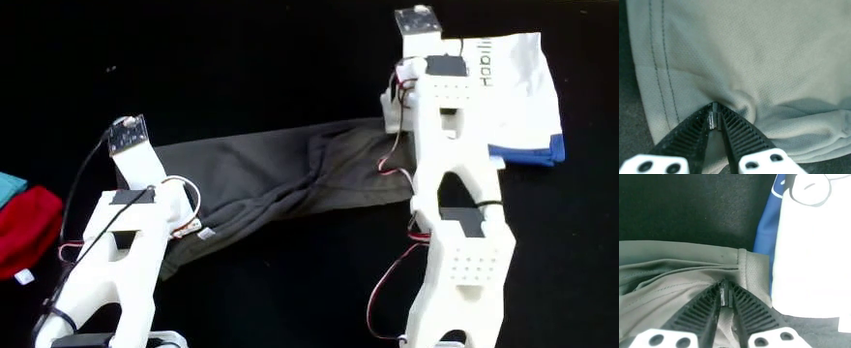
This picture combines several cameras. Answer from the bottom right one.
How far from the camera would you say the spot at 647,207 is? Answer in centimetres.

about 14.8 centimetres

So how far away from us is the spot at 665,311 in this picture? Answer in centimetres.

about 13.8 centimetres

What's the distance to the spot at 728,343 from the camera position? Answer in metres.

about 0.142 metres

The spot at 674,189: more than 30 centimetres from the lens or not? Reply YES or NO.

NO

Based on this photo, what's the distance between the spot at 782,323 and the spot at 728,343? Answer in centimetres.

about 7.3 centimetres

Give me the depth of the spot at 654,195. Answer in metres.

about 0.147 metres

